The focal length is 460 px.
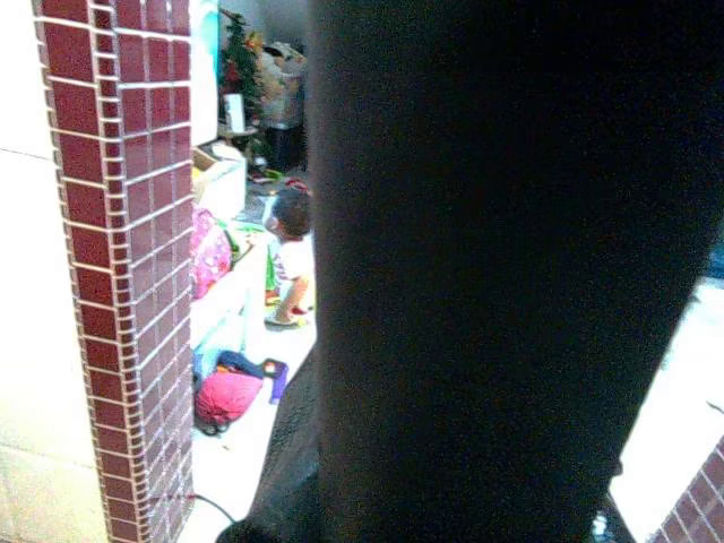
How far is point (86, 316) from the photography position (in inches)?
21.13

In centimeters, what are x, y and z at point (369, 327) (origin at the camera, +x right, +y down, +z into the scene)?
(0.1, 0.9, 6.5)

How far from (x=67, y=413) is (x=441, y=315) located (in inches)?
28.40

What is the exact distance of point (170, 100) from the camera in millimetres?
530

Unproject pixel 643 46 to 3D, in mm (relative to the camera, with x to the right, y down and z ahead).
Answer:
(34, -26, 55)

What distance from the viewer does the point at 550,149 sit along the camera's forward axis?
5.8 centimetres

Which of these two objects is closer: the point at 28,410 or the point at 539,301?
the point at 539,301

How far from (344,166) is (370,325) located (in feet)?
0.073

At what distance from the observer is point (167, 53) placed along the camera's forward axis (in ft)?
1.655

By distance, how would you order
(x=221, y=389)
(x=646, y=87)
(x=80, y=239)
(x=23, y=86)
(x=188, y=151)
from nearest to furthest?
(x=646, y=87)
(x=23, y=86)
(x=80, y=239)
(x=188, y=151)
(x=221, y=389)

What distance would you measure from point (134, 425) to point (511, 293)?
0.682m

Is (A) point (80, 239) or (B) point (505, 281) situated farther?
(A) point (80, 239)

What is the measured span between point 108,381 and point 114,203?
24.6cm

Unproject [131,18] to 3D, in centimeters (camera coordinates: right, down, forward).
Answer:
(-21.4, -23.2, 43.3)

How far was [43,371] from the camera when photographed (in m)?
0.596

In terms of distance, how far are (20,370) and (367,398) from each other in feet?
2.316

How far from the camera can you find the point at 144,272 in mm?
552

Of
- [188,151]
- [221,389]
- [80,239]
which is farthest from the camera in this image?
[221,389]

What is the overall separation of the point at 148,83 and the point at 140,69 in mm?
19

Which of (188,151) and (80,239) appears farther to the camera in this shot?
(188,151)

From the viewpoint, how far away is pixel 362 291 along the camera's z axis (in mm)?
64

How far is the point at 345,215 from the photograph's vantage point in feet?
0.202

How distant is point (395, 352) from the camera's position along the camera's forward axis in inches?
2.58
